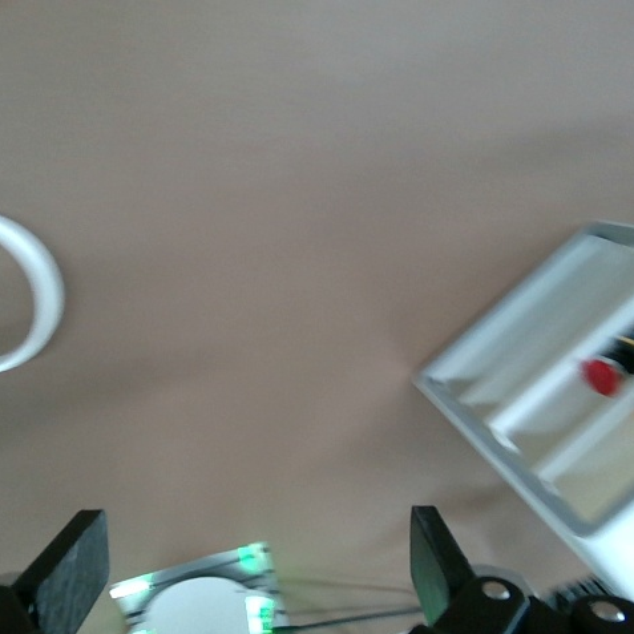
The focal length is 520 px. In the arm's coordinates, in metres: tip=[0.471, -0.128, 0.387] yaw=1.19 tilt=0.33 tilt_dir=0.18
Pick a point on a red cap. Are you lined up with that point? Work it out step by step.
Red cap: at (604, 378)
Going straight down, the gripper lands at: (212, 250)
Error right in the picture ≈ 0.331 m
Error up in the picture ≈ -0.098 m
Picture right, in the arm's axes = (cos(yaw), sin(yaw)) = (cos(1.19), sin(1.19)) = (0.372, 0.928)
Picture up, in the arm's axes = (-sin(yaw), cos(yaw)) = (-0.928, 0.372)
Move = error right × picture right + error up × picture up = 0.331 × (0.372, 0.928) + (-0.098) × (-0.928, 0.372) = (0.214, 0.271) m
Target = tip + move = (0.471, -0.128) + (0.214, 0.271) = (0.685, 0.143) m
Distance to move = √(0.214² + 0.271²) = 0.345 m
Lined up (within 0.02 m)? 0.345 ≥ 0.02, so no
